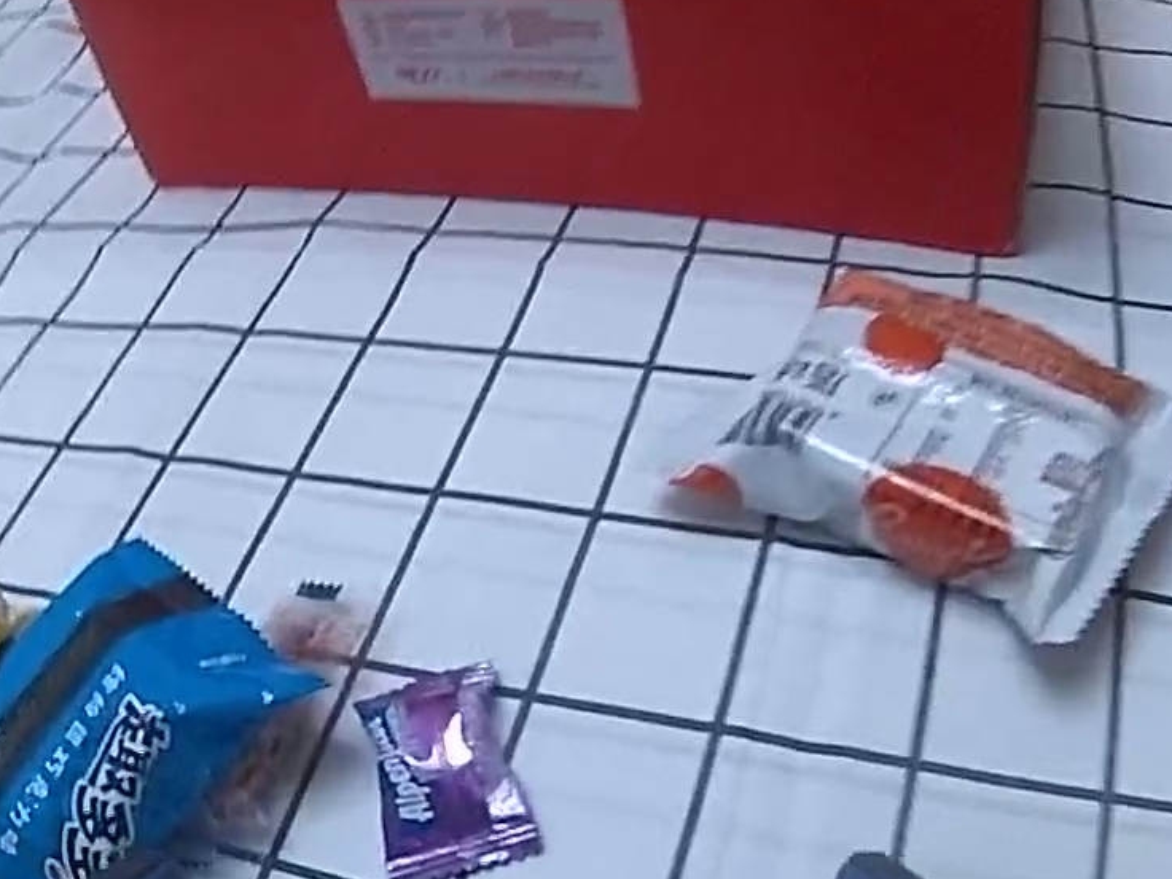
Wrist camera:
If both were moved onto an empty tray, which would take up more of its surface, the open red box at [575, 34] or the purple candy at [451, 777]?
1: the purple candy 2: the open red box
2
For a grab at the centre of this view, which way should the robot correct to get the blue snack packet at [129, 750], right or left?
1: left 2: right
1
